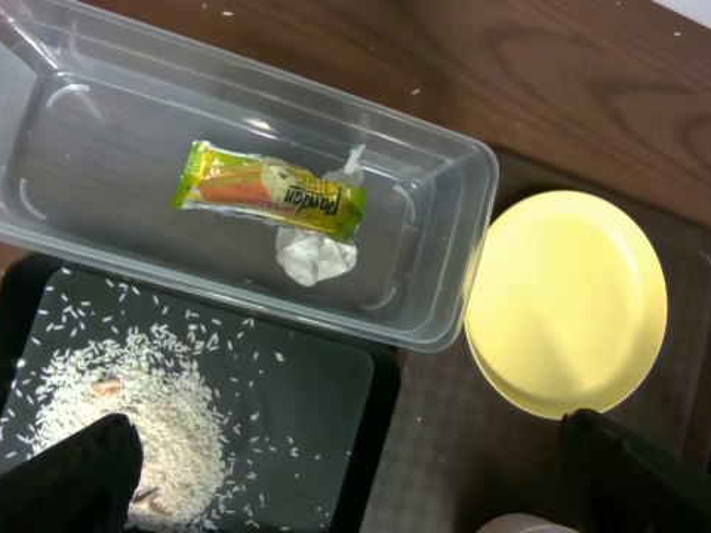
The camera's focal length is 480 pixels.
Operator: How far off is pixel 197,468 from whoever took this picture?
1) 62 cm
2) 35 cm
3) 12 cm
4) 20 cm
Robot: 2
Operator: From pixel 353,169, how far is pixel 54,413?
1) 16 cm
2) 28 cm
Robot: 2
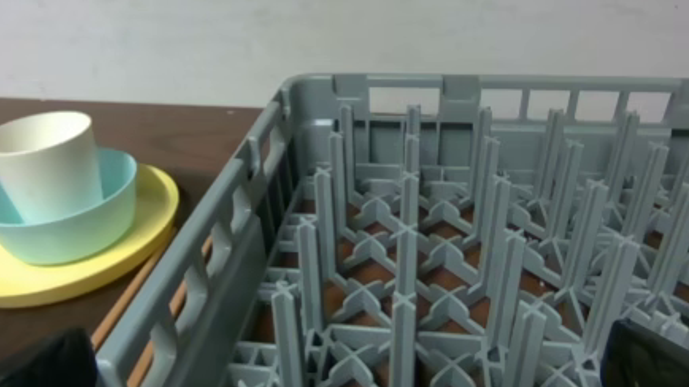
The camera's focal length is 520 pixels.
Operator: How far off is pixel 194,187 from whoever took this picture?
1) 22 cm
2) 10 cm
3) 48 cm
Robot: 3
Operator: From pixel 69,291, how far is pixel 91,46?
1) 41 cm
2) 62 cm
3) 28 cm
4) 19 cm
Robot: 1
